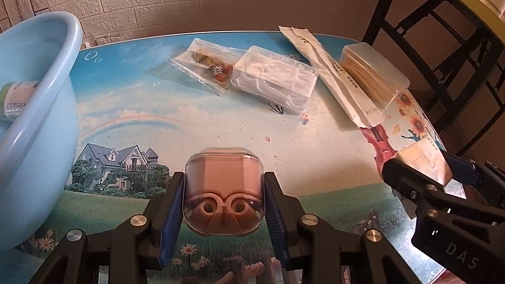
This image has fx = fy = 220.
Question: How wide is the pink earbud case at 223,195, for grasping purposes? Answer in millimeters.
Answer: 39

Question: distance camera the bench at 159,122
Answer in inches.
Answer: 7.6

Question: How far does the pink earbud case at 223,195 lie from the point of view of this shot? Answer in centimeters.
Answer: 9.9

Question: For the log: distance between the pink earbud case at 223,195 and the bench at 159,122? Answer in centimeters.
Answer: 11.4

